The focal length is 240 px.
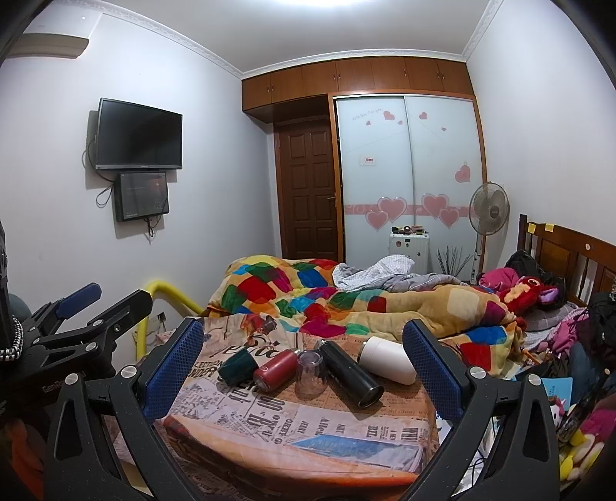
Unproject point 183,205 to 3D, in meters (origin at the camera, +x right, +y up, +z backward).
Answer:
(-0.894, 0.379, -1.653)

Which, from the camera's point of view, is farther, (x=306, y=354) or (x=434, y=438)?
(x=306, y=354)

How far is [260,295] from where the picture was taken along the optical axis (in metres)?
1.01

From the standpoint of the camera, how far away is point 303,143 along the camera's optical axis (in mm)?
2849

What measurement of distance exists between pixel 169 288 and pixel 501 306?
6.010 ft

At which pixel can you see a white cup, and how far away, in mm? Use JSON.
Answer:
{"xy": [387, 364], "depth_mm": 436}

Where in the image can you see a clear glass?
[310, 372]

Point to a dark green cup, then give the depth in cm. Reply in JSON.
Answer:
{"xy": [238, 366], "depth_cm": 48.7}

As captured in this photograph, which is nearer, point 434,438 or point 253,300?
point 434,438

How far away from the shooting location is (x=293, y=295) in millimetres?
1147

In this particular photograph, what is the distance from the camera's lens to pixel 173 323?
153.3 cm

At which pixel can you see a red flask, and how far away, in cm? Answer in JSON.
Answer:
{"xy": [276, 369], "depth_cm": 47.2}

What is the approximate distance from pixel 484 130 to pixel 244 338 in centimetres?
259.3

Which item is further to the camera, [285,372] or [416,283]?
[416,283]

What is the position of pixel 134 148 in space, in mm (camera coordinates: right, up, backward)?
(-1004, 646, -1083)

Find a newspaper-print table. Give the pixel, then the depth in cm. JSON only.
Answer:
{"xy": [308, 428], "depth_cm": 36.4}

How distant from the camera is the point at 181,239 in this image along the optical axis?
164.5 cm

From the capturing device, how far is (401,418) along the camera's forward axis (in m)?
0.35

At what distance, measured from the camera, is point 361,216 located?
7.441 ft

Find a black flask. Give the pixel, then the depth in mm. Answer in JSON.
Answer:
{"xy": [350, 372], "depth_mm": 432}

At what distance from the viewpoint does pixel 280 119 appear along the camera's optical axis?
2752 millimetres

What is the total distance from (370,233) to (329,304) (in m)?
1.44

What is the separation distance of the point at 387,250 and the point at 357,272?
111.2 cm
